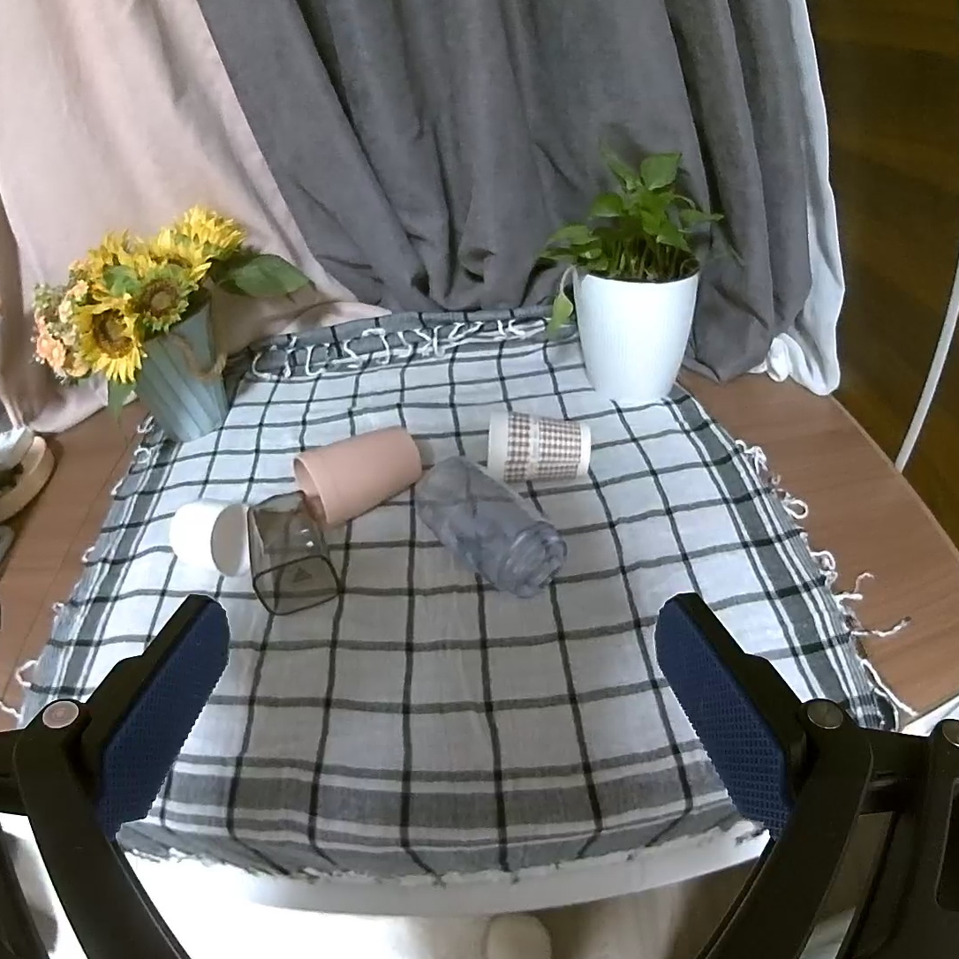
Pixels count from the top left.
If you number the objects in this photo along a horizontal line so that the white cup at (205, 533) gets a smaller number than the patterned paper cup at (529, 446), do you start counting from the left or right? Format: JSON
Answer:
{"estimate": "left"}
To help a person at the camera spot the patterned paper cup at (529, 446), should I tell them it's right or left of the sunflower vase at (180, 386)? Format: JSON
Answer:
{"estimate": "right"}
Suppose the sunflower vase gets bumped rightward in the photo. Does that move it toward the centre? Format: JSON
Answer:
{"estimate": "yes"}
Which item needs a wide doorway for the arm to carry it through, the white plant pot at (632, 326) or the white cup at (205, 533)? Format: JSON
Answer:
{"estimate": "the white plant pot"}
